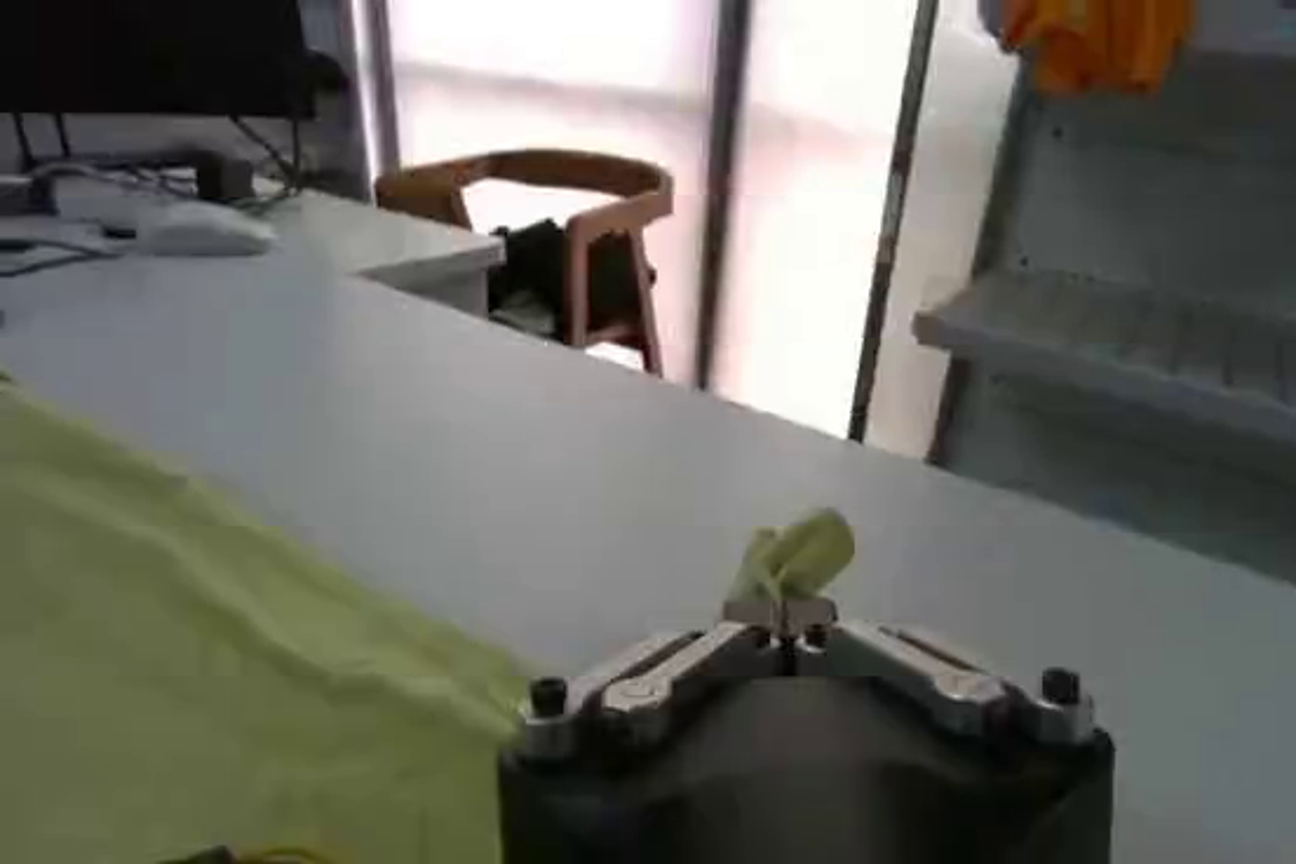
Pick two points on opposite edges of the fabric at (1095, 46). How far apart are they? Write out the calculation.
Real span ≈ 16.5 cm
Endpoints: (1008, 46), (1177, 46)
Apparent span = 1177 − 1008 = 169 px
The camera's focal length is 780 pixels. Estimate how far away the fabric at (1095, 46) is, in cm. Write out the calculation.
Depth = focal length × real span ÷ apparent span = 780 × 16.5 ÷ 169 = 76.2 cm
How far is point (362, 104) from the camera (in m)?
2.284
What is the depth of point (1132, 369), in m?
0.884
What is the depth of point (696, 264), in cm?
188.5
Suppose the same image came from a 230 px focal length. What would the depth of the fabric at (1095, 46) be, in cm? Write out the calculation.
Depth = focal length × real span ÷ apparent span = 230 × 16.5 ÷ 169 = 22.5 cm
